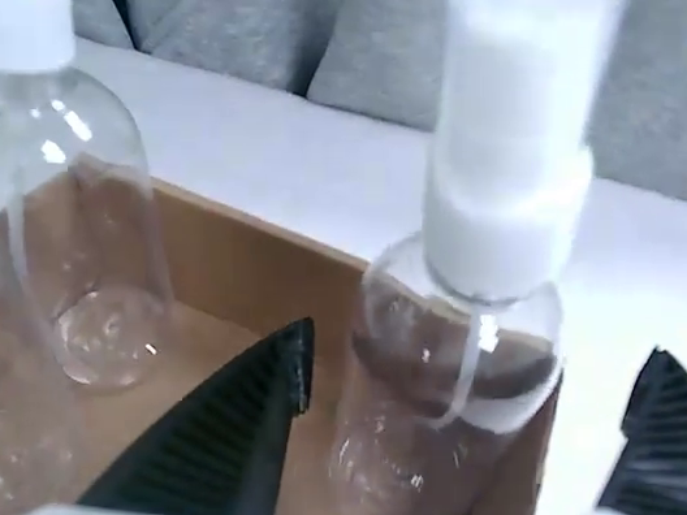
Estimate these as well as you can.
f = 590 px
Q1. So how far away from us is the surface at column 76, row 428 in this picture?
A1. roughly 17.9 cm

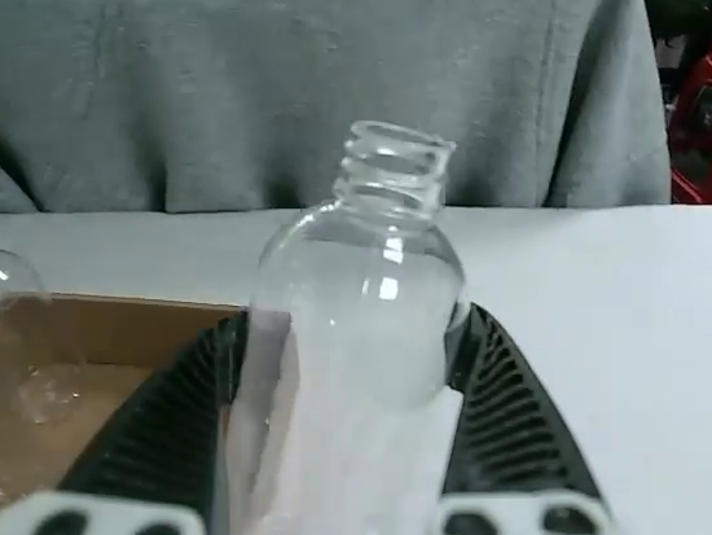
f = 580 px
Q2. So how far away from us is the surface at column 185, row 235 in this picture?
A2. roughly 43.5 cm

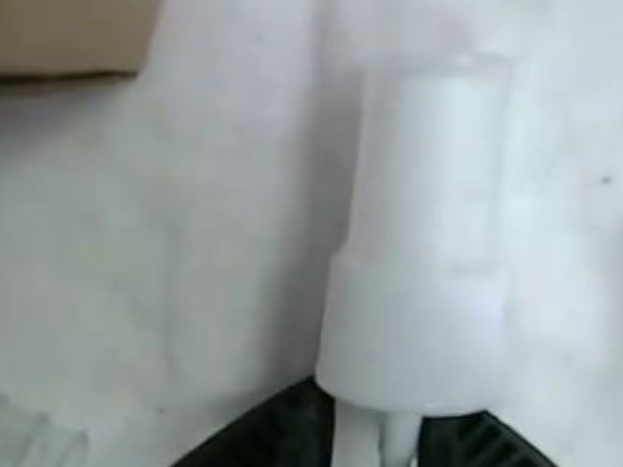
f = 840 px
Q3. So how far away from us is the surface at column 115, row 432 in this picture?
A3. roughly 14.6 cm

